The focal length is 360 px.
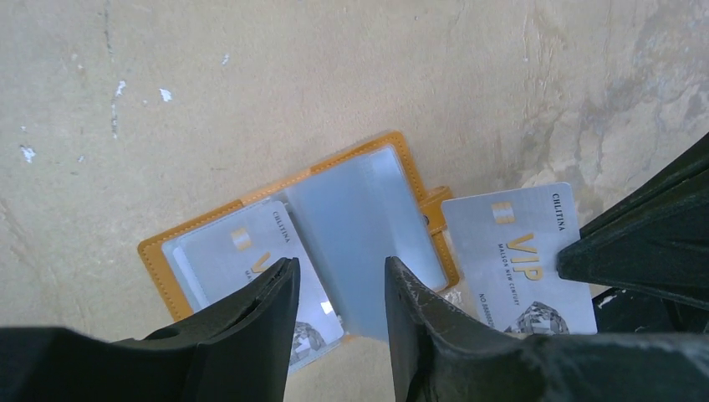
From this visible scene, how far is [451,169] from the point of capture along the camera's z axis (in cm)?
23.0

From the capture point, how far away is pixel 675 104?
27.0 centimetres

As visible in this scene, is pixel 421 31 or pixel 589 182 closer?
pixel 421 31

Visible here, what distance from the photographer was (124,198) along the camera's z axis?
188mm

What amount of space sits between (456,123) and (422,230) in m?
0.073

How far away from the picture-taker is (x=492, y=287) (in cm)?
17.9

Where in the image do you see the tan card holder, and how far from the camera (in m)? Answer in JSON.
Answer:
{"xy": [156, 255], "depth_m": 0.189}

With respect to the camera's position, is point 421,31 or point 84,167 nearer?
point 84,167

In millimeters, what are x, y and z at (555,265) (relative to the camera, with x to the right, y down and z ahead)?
(87, 27, 158)

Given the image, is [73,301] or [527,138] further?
[527,138]

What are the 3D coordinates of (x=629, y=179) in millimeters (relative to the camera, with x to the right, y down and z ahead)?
(200, -18, 263)

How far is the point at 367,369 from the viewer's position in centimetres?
22.2

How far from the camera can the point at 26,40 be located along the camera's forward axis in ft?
0.575

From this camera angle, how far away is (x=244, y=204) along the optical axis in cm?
20.0

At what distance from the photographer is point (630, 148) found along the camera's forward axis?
262 mm

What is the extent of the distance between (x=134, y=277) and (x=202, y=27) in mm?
139

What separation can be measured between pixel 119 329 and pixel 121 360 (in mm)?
187

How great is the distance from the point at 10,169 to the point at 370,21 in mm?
205
